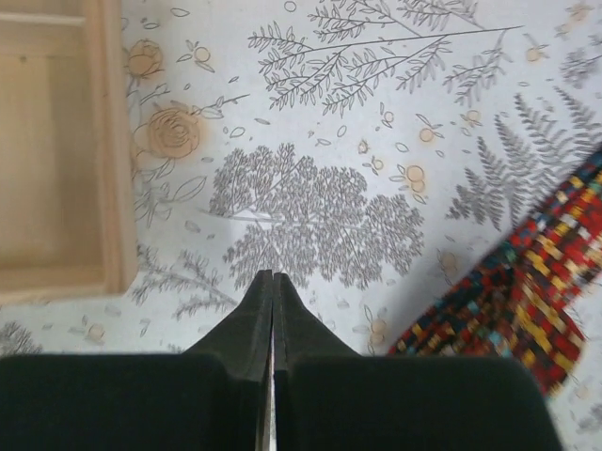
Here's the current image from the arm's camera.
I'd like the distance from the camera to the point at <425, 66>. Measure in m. 0.242 m
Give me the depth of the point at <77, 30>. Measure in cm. 15.8 cm
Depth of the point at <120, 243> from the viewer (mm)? 165 mm
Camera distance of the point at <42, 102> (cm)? 19.1 cm
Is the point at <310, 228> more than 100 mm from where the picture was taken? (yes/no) yes
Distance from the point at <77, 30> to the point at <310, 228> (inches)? 5.8 in
